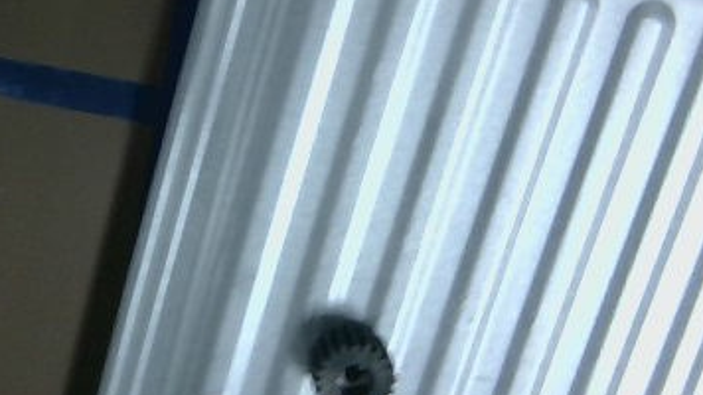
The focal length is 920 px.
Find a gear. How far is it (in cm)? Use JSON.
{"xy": [348, 362], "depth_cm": 23.3}
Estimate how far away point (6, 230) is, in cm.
23.9
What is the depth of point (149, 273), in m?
0.238
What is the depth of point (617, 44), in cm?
23.0
